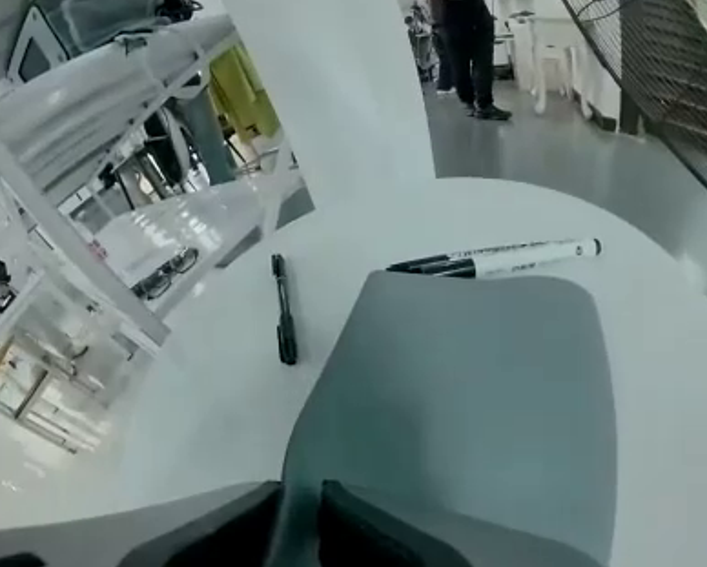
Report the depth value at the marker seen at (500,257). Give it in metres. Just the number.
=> 0.20
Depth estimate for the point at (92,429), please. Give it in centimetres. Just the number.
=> 104
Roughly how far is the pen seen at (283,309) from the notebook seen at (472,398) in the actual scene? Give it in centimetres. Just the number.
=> 15
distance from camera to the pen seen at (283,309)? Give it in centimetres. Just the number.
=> 22
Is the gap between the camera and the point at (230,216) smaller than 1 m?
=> Yep
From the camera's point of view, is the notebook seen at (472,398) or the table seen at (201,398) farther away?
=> table
